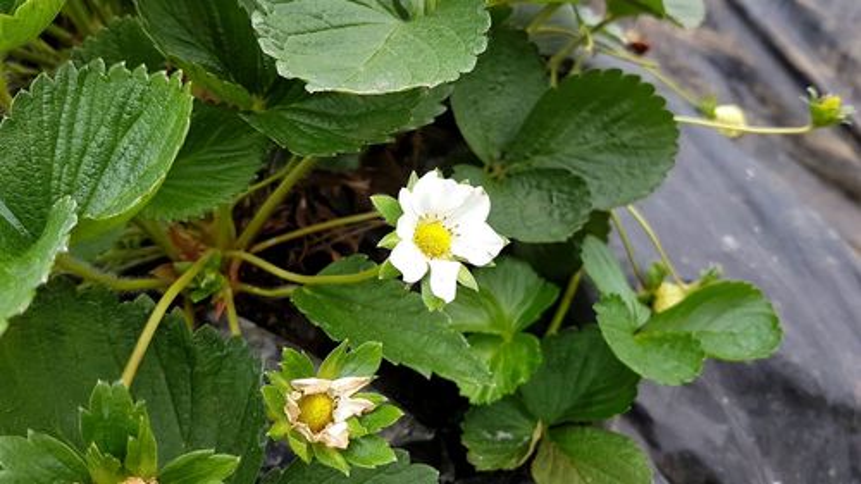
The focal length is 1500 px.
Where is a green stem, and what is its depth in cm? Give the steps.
Pixel: (302, 276)
Edge pixels: (224, 254), (376, 276)
Apparent size = √((376 - 224)² + (276 - 254)²) = 154 px
Real size ≈ 4.2 cm
Depth = focal length × real size / apparent size = 1500 × 4.2 / 154 = 40.9 cm
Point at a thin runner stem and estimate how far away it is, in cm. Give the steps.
Pixel: (161, 316)
Edge pixels: (123, 383), (207, 252)
Apparent size = √((207 - 123)² + (383 - 252)²) = 156 px
Real size ≈ 4.1 cm
Depth = focal length × real size / apparent size = 1500 × 4.1 / 156 = 39.4 cm
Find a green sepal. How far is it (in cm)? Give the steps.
Pixel: (369, 452)
Edge pixels: (343, 452), (393, 452)
Apparent size = 393 - 343 = 50 px
Real size ≈ 1.1 cm
Depth = focal length × real size / apparent size = 1500 × 1.1 / 50 = 33.0 cm
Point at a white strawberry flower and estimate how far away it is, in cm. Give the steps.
Pixel: (443, 233)
Edge pixels: (434, 295), (452, 179)
Apparent size = √((452 - 434)² + (295 - 179)²) = 117 px
Real size ≈ 2.7 cm
Depth = focal length × real size / apparent size = 1500 × 2.7 / 117 = 34.6 cm
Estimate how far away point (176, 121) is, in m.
0.338
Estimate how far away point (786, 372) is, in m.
0.511
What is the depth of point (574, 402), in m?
0.442
